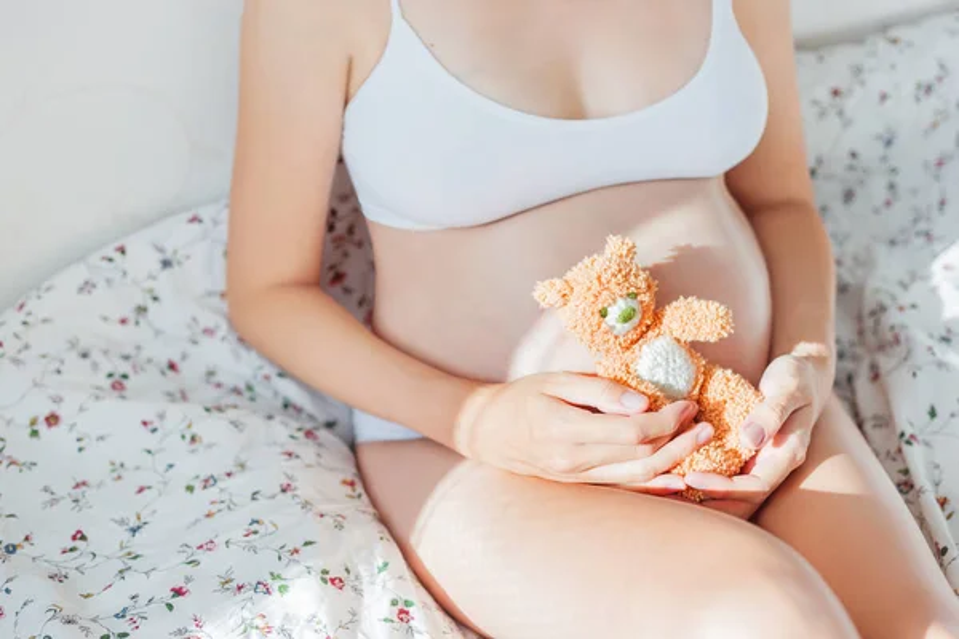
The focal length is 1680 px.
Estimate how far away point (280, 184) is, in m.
1.14
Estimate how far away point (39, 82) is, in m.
1.27
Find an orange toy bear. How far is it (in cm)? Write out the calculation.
Pixel: (656, 349)
Opposite edges: (579, 265), (752, 454)
Apparent size = √((752 - 579)² + (454 - 265)²) = 256 px
Physical size ≈ 16.0 cm
Depth = focal length · physical size / apparent size = 1680 · 16.0 / 256 = 105.0 cm
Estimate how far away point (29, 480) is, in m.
1.18
